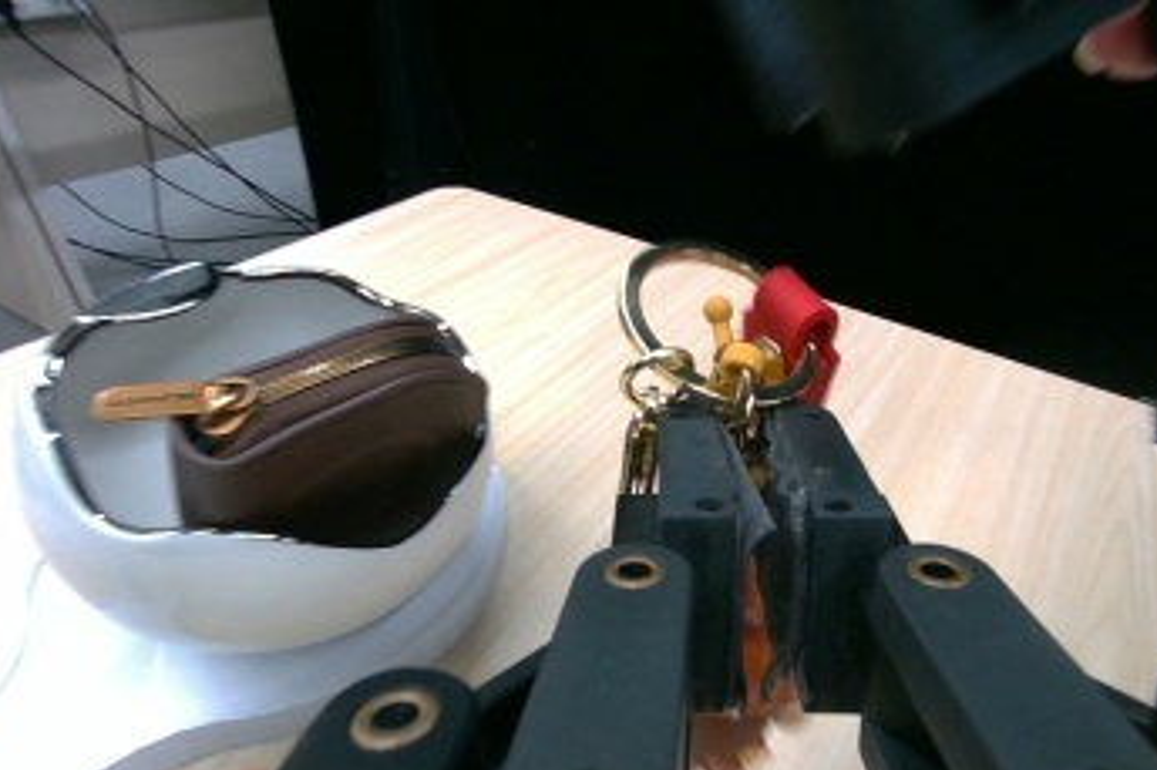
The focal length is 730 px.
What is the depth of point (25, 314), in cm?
156.2
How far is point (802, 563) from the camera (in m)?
0.08
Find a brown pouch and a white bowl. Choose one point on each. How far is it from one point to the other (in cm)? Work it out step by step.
Brown pouch: at (327, 458), depth: about 18.6 cm
White bowl: at (213, 590), depth: about 19.0 cm
Offset across the image: about 4.7 cm
Depth offset = 19.0 - 18.6 = 0.4 cm
Distance = sqrt(offset across the image^2 + depth offset^2) = sqrt(4.7^2 + 0.4^2) = 4.7 cm
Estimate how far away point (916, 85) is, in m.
0.08
